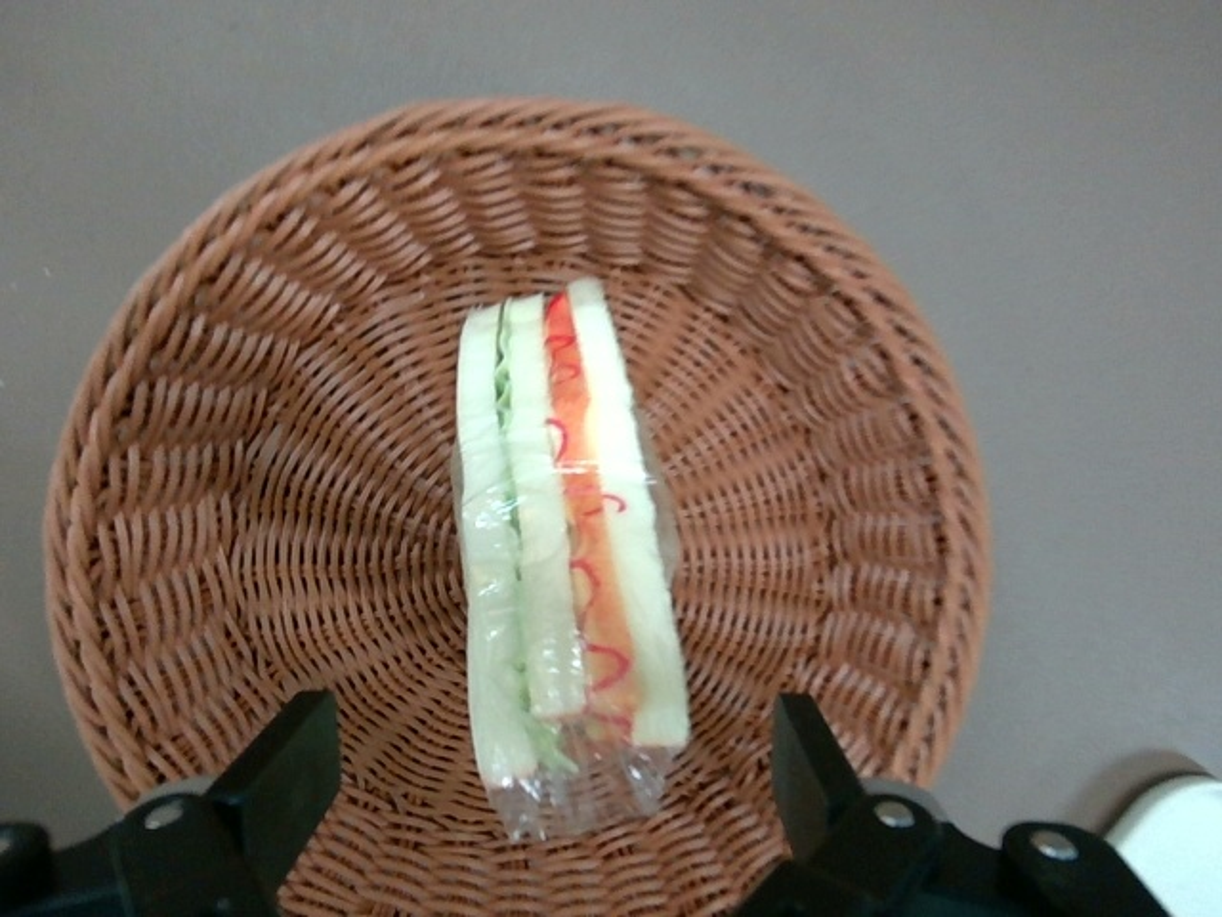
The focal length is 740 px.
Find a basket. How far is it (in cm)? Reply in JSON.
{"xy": [230, 480], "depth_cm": 26.4}
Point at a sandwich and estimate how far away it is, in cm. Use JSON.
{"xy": [566, 554], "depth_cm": 18.1}
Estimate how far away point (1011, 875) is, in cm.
9.5
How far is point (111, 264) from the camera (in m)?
0.267
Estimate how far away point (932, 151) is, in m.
0.281
